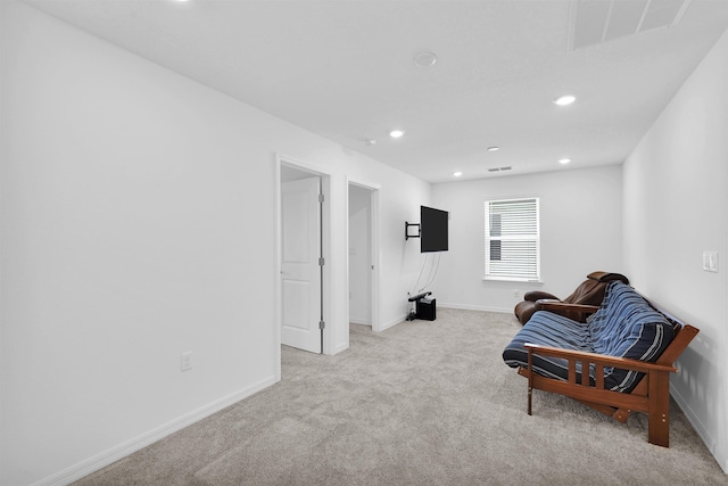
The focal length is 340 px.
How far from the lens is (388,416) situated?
97.8 inches

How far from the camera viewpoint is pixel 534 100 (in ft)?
9.09

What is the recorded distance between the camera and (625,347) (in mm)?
2225

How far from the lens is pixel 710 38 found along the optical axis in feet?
6.26

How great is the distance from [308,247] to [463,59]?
250cm

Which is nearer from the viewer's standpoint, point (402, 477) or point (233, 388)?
point (402, 477)

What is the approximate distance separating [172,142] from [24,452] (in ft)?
6.02

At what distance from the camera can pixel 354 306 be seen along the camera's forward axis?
212 inches

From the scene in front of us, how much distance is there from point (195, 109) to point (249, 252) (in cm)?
112

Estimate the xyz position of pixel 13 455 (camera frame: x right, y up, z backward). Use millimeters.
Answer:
(-1653, -1002, -1624)

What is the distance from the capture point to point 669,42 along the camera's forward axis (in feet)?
6.41

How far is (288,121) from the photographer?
3213mm

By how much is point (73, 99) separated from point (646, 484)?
3.61 metres

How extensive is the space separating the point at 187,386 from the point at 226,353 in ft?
1.14

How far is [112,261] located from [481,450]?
2444 millimetres

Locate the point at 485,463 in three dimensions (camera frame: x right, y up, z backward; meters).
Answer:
(0.68, -1.24, -1.94)

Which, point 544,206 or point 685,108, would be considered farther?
point 544,206

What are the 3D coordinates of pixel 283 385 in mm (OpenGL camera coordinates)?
(-700, -1241, -3010)

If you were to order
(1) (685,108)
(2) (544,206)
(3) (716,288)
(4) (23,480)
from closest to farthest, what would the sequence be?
(4) (23,480) < (3) (716,288) < (1) (685,108) < (2) (544,206)

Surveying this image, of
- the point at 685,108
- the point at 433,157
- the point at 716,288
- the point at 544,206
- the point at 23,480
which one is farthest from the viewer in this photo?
the point at 544,206

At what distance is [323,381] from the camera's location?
3084 mm

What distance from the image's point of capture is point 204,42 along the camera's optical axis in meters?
1.98
